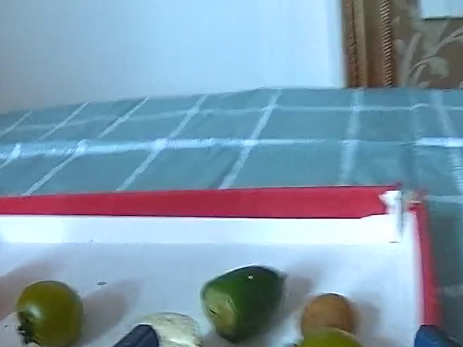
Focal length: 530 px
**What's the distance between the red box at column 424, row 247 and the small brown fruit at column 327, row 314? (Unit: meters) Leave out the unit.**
0.06

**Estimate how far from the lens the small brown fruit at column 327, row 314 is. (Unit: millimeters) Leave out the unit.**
221

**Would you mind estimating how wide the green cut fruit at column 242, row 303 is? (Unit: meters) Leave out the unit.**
0.04

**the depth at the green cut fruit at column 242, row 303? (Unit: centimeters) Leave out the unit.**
23

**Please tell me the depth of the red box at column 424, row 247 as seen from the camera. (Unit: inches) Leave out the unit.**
9

